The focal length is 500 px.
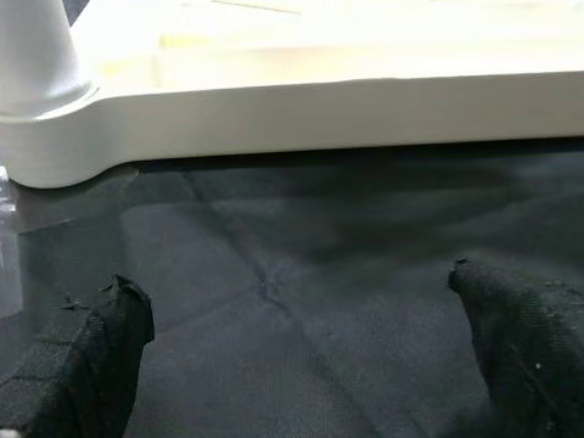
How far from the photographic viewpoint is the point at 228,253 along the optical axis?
19.4 cm

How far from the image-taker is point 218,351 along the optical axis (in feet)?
0.512

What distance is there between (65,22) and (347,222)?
5.67 inches

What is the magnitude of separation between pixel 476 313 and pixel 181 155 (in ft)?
0.575

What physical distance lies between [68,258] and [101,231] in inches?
0.72

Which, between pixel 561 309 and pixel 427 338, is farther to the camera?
pixel 427 338

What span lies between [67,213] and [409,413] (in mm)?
160

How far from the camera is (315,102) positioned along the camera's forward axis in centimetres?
22.7

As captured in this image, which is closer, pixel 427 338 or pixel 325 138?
pixel 427 338

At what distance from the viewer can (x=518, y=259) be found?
195mm

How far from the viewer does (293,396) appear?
0.474 feet

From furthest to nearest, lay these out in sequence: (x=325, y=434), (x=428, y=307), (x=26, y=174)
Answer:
(x=26, y=174)
(x=428, y=307)
(x=325, y=434)

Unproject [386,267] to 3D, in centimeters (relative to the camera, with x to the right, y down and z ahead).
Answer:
(3.6, 1.9, 19.0)

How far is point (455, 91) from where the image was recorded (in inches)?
9.11

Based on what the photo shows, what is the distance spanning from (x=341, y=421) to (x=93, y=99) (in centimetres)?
16.6

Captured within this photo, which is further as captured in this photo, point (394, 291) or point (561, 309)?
point (394, 291)

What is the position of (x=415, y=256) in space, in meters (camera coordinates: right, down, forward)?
(0.048, 0.015, 0.195)

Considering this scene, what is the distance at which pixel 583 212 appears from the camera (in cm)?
22.1

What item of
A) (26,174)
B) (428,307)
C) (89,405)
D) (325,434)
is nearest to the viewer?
(89,405)

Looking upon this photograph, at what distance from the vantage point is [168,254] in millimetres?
192

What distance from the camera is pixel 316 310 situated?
17.1 centimetres

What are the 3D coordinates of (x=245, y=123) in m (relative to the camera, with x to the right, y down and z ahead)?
(-0.022, -0.044, 0.231)
